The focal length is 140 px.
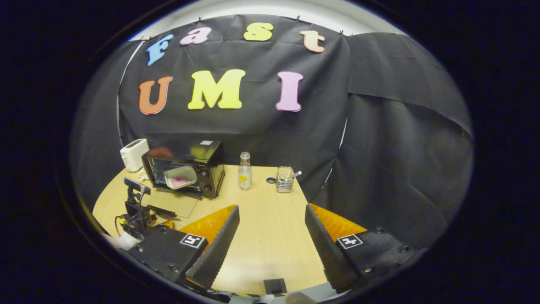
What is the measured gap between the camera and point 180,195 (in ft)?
1.543

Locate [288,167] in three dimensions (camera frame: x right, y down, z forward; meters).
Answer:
(0.083, 0.063, 0.600)

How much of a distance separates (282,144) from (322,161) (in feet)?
1.058

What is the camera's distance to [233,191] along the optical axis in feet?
1.828

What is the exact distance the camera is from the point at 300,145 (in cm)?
82.9

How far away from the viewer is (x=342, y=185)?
78.1 centimetres

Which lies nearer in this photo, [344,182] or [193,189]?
[193,189]

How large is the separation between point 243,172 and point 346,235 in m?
0.493

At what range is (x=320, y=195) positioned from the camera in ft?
3.300

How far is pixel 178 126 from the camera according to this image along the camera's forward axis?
0.704 m

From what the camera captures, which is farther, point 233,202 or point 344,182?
point 344,182

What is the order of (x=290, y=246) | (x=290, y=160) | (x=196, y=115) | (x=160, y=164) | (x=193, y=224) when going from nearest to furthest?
1. (x=193, y=224)
2. (x=290, y=246)
3. (x=160, y=164)
4. (x=196, y=115)
5. (x=290, y=160)

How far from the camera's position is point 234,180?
0.643 meters

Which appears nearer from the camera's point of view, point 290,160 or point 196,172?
point 196,172

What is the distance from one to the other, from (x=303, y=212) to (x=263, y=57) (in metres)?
0.939

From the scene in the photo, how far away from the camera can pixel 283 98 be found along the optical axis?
2.313 feet

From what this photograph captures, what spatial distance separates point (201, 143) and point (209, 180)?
8.66 inches

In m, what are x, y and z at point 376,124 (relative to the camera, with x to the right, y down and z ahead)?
(0.563, -0.185, 0.530)

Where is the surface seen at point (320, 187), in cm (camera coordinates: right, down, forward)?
(40.0, 28.9, 98.5)

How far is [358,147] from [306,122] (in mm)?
362

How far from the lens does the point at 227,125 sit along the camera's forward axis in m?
0.744

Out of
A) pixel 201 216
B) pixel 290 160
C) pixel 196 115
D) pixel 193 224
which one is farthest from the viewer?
pixel 290 160

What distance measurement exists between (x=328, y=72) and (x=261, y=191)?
2.910 ft
